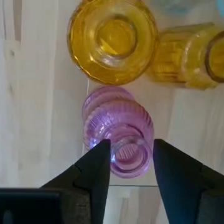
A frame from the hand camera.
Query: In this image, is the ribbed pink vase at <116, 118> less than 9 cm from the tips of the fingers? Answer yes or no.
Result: yes
